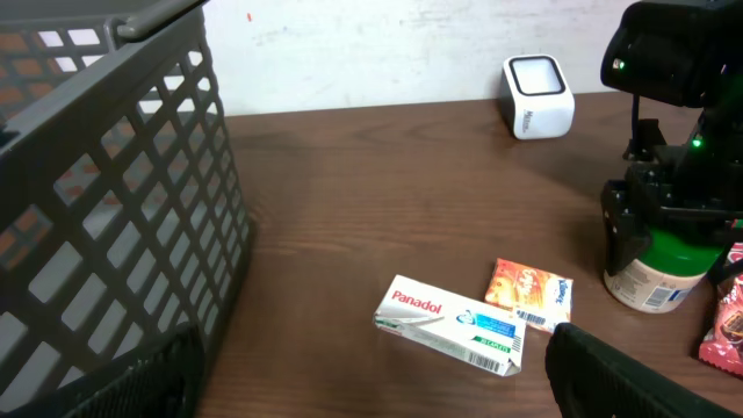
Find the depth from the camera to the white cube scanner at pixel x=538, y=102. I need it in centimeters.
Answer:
53.2 centimeters
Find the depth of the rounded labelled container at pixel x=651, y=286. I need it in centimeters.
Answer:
32.3 centimeters
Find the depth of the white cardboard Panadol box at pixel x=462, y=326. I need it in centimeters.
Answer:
33.1 centimeters
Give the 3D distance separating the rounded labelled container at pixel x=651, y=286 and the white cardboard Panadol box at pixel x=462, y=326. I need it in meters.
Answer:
0.167 meters
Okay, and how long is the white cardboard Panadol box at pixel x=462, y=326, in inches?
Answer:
4.9 inches
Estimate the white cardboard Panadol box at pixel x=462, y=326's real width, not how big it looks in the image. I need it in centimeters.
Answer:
5.2 centimeters
